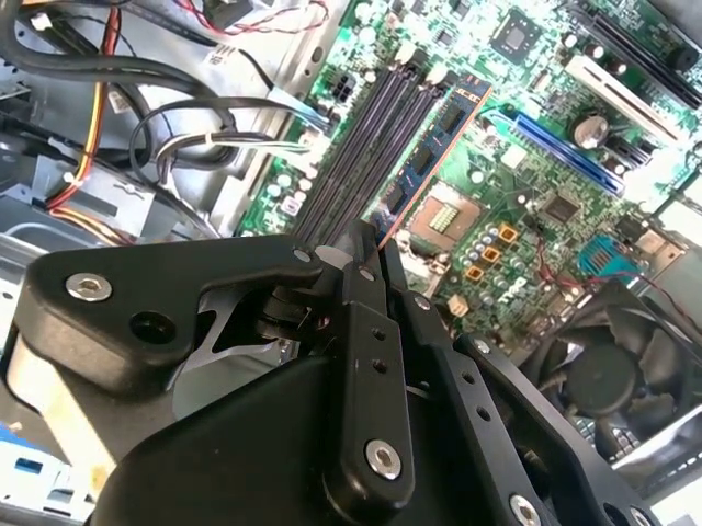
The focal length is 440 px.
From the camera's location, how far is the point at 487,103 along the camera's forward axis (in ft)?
0.856

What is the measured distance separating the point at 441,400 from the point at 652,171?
0.933 ft

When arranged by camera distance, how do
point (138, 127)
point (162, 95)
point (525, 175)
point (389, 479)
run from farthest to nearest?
1. point (525, 175)
2. point (162, 95)
3. point (138, 127)
4. point (389, 479)

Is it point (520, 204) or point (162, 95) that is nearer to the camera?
point (162, 95)

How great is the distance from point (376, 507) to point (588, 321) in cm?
26.3

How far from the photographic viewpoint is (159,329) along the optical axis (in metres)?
0.071

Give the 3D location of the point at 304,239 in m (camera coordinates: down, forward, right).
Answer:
(-0.016, 0.299, -0.031)

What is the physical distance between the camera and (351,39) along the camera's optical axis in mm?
242

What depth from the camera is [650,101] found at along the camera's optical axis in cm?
26.0

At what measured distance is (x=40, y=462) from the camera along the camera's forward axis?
194 millimetres

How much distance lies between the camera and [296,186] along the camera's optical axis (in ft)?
0.916

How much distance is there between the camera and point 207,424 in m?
0.062

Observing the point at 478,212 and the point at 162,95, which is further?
the point at 478,212

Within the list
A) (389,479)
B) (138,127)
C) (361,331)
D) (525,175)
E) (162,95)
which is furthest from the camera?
(525,175)

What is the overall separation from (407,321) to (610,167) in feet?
0.784

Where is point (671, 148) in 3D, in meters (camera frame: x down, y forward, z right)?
(-0.074, 0.277, 0.208)

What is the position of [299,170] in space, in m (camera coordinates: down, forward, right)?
(-0.058, 0.275, -0.032)

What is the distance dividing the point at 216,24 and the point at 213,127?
0.082 m

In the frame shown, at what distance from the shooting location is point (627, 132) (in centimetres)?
27.0

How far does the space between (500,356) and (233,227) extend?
235 millimetres

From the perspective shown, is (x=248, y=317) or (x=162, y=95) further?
(x=162, y=95)

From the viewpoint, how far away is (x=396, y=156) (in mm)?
272

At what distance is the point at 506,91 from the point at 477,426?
0.770 feet
